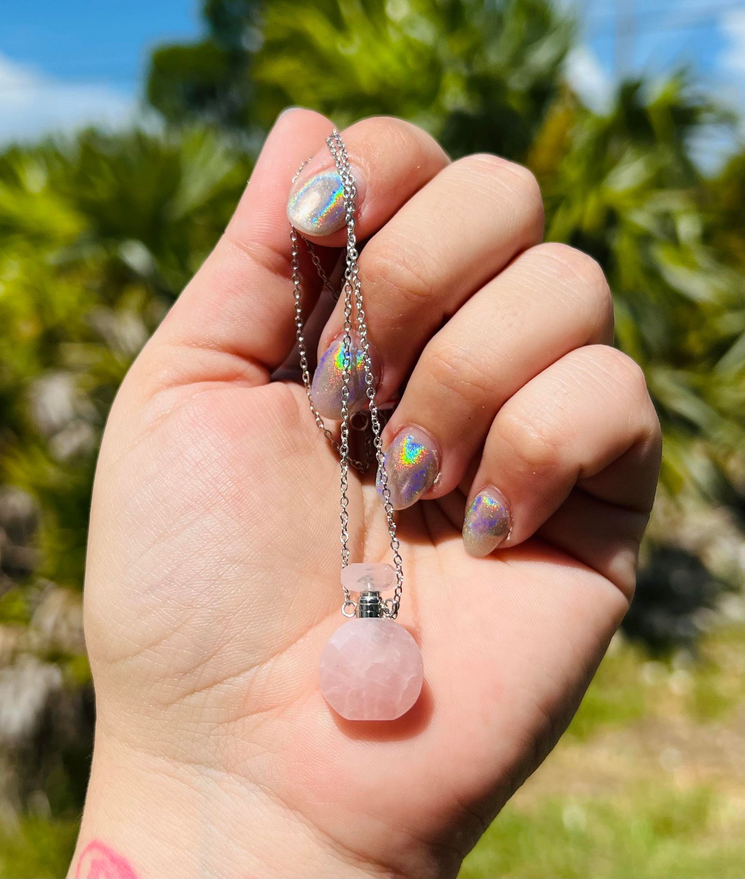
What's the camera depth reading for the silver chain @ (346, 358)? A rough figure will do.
206 mm.
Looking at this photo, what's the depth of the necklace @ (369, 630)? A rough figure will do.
192 mm.
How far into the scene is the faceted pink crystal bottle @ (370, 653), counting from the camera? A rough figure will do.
189 mm.
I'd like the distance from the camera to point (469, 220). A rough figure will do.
206 mm.
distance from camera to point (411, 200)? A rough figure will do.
210 mm.
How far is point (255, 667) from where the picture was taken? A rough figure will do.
202 mm.
